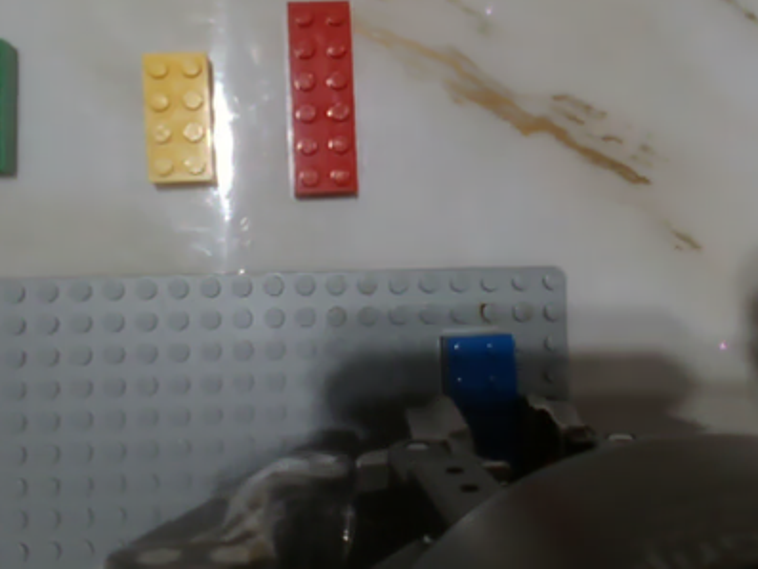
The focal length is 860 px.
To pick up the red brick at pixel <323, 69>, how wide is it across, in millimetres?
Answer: 16 millimetres
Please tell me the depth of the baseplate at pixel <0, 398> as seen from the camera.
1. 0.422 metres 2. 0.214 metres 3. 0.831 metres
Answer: 2
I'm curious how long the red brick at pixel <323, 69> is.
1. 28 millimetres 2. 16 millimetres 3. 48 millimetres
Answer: 3
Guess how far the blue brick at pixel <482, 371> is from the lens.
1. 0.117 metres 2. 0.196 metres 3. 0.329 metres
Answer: 2
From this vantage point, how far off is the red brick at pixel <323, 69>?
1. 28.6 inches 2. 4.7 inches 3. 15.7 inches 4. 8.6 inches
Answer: 4
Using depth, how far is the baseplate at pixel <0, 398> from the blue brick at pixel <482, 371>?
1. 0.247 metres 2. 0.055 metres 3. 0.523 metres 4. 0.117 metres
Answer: 4
